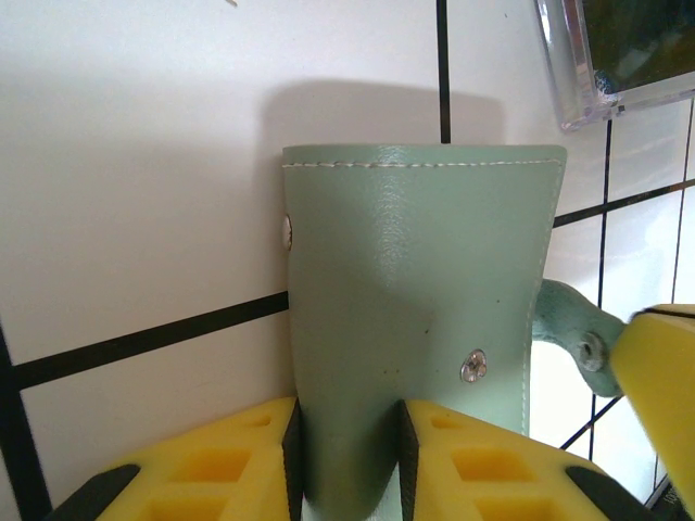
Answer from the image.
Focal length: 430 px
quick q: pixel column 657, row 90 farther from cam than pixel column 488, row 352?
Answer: yes
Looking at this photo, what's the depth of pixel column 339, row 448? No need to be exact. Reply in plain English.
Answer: It's about 83 millimeters away.
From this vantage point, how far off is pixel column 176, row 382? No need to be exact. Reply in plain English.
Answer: Looks like 78 millimeters.
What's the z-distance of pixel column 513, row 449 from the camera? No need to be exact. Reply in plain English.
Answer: The depth is 69 millimeters.
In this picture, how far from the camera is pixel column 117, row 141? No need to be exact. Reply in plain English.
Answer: Looks like 67 millimeters.
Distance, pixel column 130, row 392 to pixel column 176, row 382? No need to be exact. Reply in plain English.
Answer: Roughly 8 millimeters.
